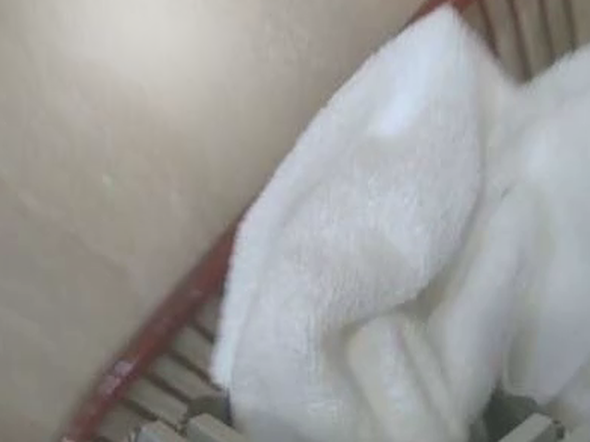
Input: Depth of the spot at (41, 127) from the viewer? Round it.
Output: I'd estimate 21 cm.
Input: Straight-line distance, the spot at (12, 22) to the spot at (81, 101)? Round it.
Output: 3 cm
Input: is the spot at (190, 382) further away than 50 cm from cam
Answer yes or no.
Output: No
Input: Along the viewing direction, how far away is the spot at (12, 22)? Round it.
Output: Around 19 cm.
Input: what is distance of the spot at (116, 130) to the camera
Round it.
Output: 22 cm from the camera.
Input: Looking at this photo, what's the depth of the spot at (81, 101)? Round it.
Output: 21 cm or so.
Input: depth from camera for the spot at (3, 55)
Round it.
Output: 19 cm.
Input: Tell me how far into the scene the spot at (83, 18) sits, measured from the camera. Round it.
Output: It's 20 cm away.
